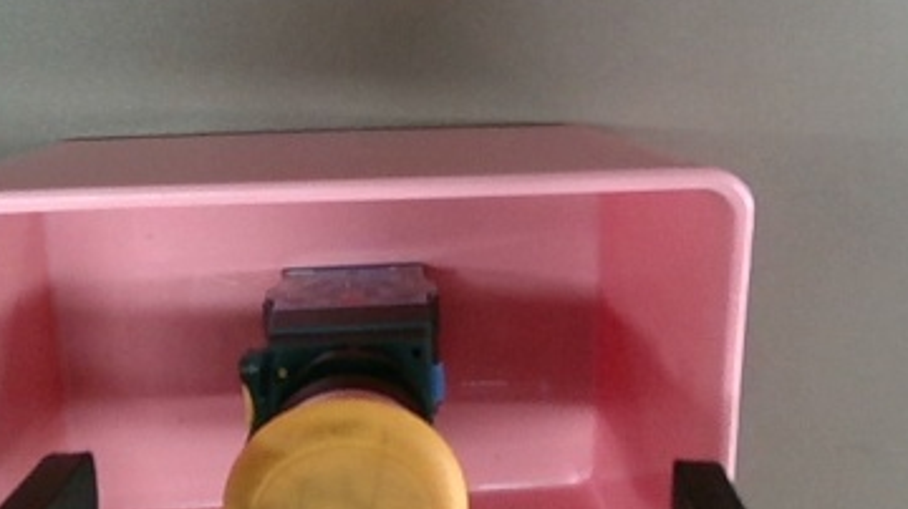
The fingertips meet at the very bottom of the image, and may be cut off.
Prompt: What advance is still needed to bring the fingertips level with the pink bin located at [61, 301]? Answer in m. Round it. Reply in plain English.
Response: The along-axis distance from the fingertips to the pink bin located at [61, 301] works out to 0.06 m.

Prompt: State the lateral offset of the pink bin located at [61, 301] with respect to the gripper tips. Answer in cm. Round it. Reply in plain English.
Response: The lateral offset of the pink bin located at [61, 301] from the gripper fingertips is 8 cm left.

